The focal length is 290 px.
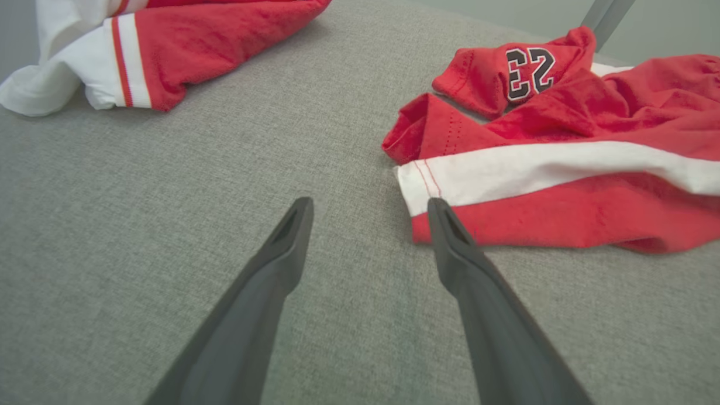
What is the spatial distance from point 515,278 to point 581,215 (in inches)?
1.84

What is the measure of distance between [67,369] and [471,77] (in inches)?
10.24

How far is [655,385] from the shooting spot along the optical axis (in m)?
0.12

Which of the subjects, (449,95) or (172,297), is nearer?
(172,297)

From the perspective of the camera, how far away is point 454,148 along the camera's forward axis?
0.464 ft

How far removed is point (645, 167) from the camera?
0.13 metres

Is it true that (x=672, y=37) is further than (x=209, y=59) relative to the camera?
Yes

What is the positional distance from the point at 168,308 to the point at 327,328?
0.223ft

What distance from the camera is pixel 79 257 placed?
127 mm

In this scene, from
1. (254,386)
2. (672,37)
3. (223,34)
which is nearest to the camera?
(254,386)

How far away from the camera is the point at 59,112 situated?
172 millimetres

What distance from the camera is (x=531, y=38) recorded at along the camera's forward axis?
30.4 centimetres

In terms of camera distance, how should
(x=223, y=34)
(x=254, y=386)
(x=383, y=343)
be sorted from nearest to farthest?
1. (x=254, y=386)
2. (x=383, y=343)
3. (x=223, y=34)

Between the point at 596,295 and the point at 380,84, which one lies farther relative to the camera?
the point at 380,84

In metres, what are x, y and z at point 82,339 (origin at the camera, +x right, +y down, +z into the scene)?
(-0.114, 0.057, 0.113)

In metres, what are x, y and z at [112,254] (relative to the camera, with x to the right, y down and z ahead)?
(-0.114, 0.024, 0.129)

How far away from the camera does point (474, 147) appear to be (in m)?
0.14

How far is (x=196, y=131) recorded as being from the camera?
0.553 ft

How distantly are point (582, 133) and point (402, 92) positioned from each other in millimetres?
115

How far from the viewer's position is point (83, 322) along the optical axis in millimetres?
116

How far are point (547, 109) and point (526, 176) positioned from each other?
0.190 feet

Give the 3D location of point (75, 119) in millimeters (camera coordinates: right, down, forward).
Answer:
(-179, -52, 169)

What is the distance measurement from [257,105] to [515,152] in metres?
0.16
